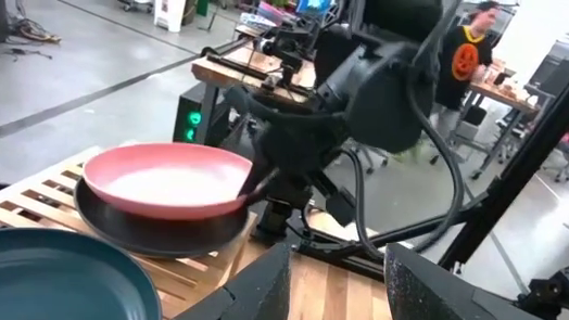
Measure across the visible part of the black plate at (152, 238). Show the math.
True span ≈ 15.5 cm
Edges: (79, 211), (232, 239)
Span in pixels = sqrt((232 - 79)^2 + (239 - 211)^2) = 156 px
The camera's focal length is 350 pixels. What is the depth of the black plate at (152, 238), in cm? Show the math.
Distance = focal length * true span / span in pixels = 350 * 15.5 / 156 = 34.8 cm
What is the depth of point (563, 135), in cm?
54.7
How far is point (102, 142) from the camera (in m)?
2.440
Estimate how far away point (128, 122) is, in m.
2.772
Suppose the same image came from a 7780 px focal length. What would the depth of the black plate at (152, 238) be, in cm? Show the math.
Distance = focal length * true span / span in pixels = 7780 * 15.5 / 156 = 773.0 cm
